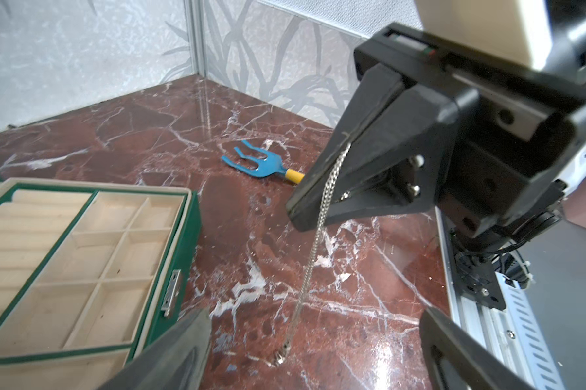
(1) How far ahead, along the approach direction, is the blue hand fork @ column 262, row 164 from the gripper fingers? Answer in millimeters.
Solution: 328 mm.
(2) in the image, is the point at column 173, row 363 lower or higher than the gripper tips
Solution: Lower.
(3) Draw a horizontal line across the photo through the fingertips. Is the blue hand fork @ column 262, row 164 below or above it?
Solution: Above.
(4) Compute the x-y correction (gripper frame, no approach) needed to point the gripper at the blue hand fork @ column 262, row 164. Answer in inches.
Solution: Left by 3.7 in, down by 1.9 in.
